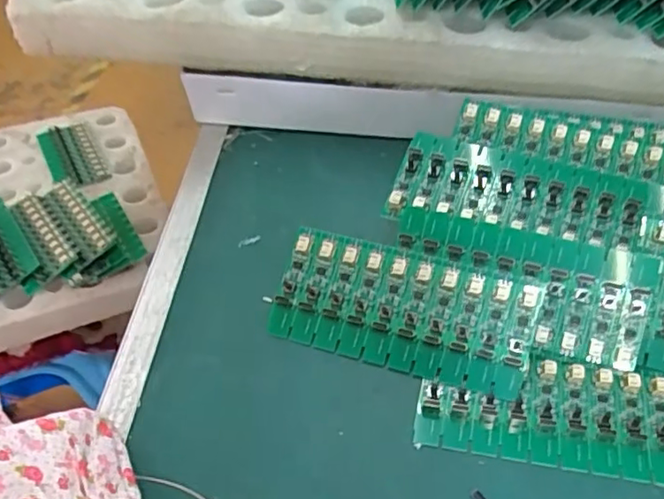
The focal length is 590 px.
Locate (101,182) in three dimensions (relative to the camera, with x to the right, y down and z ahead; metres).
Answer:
(-0.272, -0.076, 0.758)

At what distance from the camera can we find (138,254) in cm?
66.5

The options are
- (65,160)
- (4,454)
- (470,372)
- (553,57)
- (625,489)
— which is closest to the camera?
(4,454)

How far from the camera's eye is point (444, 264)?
1.021 ft

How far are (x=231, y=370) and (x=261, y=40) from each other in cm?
22.4

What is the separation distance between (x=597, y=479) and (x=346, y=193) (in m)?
0.238

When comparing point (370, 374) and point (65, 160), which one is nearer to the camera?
point (370, 374)

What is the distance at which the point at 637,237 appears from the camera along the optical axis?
0.305m

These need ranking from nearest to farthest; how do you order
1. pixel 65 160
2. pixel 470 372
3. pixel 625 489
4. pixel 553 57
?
pixel 625 489 → pixel 470 372 → pixel 553 57 → pixel 65 160

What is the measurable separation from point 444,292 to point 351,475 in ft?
0.342

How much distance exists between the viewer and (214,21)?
411 mm

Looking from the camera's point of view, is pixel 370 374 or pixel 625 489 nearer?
pixel 625 489

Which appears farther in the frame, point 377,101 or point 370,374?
point 377,101

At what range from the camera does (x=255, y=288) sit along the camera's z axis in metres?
0.350

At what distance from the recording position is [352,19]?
0.418 meters

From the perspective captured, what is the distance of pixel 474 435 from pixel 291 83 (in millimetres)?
270

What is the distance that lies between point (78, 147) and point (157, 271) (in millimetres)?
512

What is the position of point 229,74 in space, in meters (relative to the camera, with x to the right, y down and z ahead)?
(-0.068, -0.118, 0.432)

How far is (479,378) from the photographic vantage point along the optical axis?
0.286 metres

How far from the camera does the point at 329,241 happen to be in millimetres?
328

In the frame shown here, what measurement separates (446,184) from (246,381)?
15.7cm

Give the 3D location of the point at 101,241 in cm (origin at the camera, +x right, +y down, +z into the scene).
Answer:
(-23.6, -0.6, 65.2)

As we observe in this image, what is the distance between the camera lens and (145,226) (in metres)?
0.714
